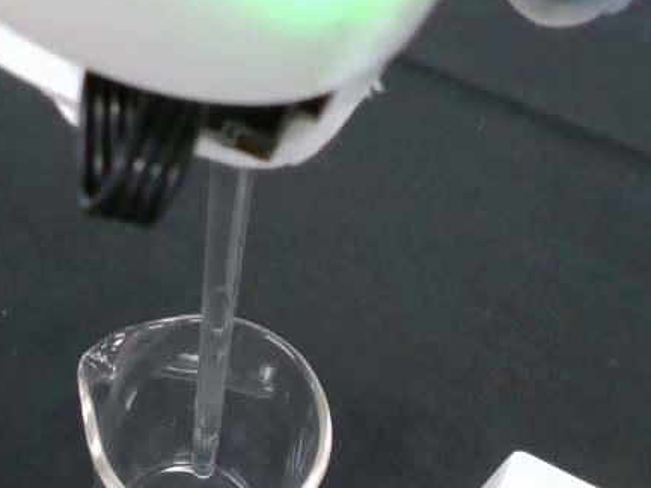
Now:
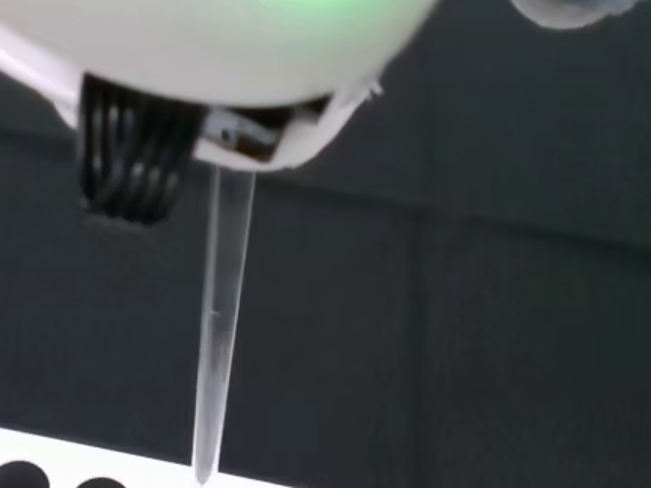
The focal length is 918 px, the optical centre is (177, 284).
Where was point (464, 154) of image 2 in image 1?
out of view
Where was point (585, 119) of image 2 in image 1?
out of view
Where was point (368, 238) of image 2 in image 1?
out of view
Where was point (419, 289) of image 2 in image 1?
out of view
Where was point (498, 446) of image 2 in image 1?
out of view
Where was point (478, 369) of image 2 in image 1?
out of view
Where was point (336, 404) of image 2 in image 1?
out of view
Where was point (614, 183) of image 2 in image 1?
out of view
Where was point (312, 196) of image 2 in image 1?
out of view
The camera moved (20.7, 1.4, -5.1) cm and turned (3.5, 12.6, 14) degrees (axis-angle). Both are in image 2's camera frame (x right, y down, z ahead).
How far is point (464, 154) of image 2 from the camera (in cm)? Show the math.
Same point in image 1: out of view, so can't triangulate
Estimated depth ≈ 56.7 cm
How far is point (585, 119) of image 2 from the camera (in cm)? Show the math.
Same point in image 1: out of view, so can't triangulate
Estimated depth ≈ 59.8 cm
